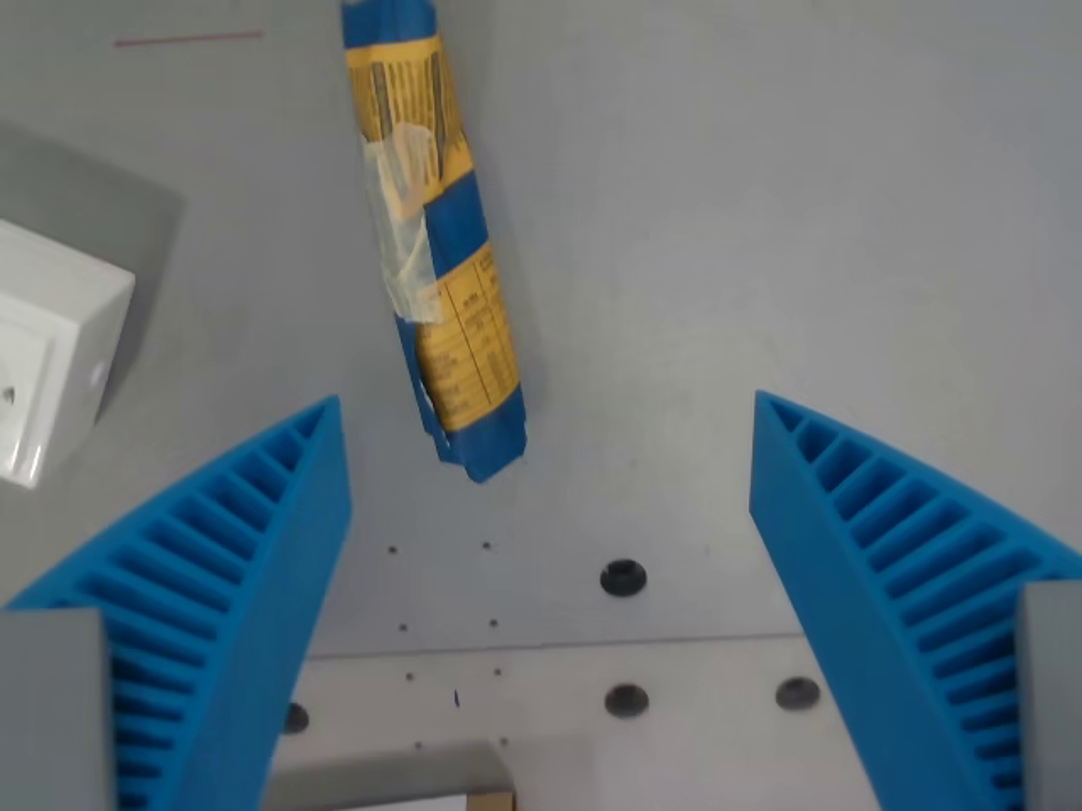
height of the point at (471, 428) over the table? Approx. 1.3 inches
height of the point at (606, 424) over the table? Approx. 0.0 inches
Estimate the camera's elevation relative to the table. Approx. 13.0 inches
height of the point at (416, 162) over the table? Approx. 1.1 inches
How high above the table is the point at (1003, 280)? Approx. 0.0 inches
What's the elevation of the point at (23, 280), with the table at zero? Approx. 1.3 inches
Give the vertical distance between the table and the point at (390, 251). Approx. 1.2 inches
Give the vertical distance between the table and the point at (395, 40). Approx. 1.4 inches
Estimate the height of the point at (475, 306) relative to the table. Approx. 1.0 inches
